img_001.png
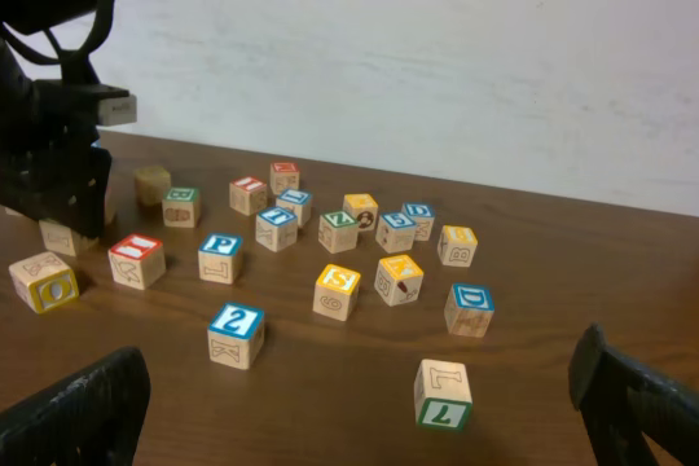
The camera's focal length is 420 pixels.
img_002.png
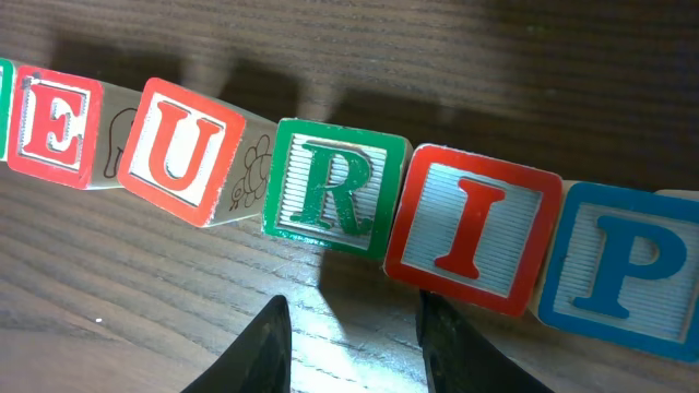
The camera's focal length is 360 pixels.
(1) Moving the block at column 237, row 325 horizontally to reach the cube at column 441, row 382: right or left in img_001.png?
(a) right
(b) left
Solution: a
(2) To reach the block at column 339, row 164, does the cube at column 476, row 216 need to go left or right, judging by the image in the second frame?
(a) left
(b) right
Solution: a
